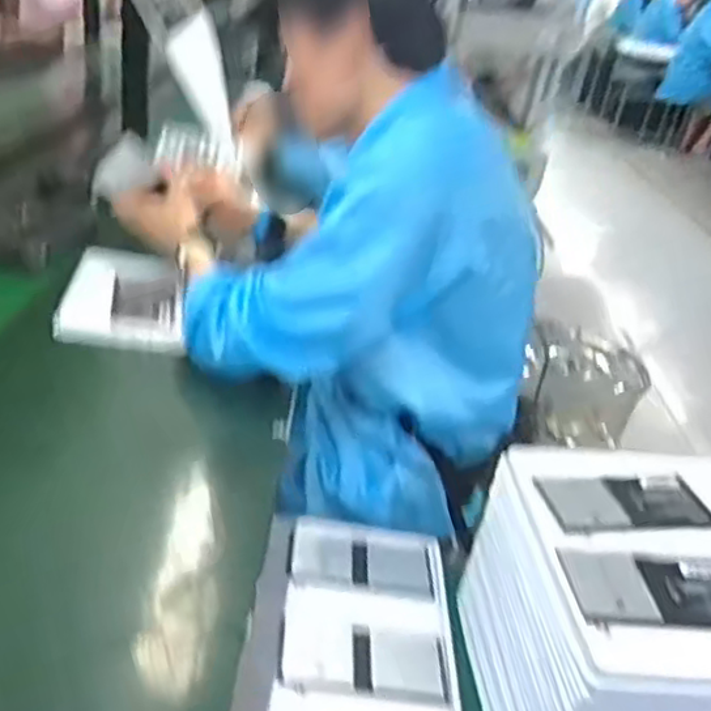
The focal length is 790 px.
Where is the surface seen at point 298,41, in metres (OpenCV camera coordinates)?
(-0.077, -0.385, 1.045)

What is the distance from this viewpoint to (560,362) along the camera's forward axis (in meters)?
1.762

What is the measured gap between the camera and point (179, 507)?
2.467 feet

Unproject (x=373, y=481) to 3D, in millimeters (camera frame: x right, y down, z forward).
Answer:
(23, 178, 1105)

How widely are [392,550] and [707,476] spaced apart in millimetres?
360

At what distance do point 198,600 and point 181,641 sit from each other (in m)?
0.046

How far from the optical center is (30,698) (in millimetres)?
558

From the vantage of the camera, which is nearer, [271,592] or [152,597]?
[152,597]

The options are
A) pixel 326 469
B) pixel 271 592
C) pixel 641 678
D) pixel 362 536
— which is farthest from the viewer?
pixel 326 469

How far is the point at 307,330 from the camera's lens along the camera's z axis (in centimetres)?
97.8

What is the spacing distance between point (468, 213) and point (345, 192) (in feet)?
0.487

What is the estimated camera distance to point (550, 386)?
1730 millimetres

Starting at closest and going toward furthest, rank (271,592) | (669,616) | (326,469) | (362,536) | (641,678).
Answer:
(641,678) → (669,616) → (271,592) → (362,536) → (326,469)

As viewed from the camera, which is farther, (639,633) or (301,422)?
(301,422)

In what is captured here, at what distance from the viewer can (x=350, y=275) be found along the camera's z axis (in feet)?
3.162

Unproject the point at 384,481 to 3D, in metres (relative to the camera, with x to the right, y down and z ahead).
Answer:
(0.039, 0.179, 1.112)

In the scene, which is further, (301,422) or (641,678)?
(301,422)

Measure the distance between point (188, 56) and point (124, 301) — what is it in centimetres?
45.8

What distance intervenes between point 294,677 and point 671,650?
34.6 centimetres

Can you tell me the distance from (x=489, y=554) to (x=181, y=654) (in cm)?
42.5

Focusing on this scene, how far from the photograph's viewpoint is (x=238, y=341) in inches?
37.69

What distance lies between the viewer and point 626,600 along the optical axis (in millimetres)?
735

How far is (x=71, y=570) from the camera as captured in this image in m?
0.650
